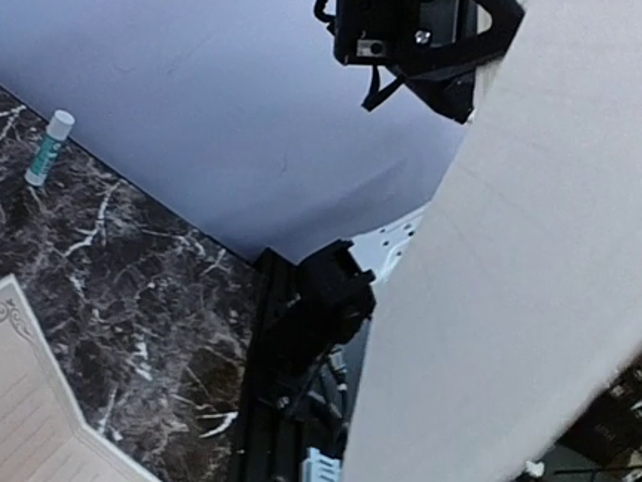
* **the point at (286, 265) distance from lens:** 0.768 meters.
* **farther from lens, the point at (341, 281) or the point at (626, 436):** The point at (626, 436).
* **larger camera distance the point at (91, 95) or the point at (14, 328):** The point at (91, 95).
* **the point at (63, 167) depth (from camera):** 0.567 meters.
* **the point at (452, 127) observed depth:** 0.685 meters.
